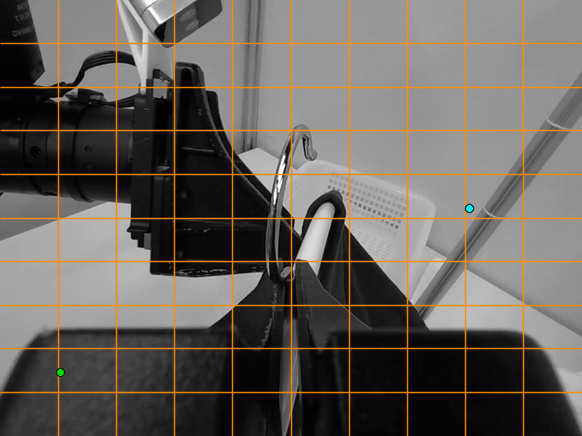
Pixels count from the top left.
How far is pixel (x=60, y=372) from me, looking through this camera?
32 mm.

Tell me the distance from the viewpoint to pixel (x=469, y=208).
633 mm.

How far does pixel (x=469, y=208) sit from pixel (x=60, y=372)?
689 mm.

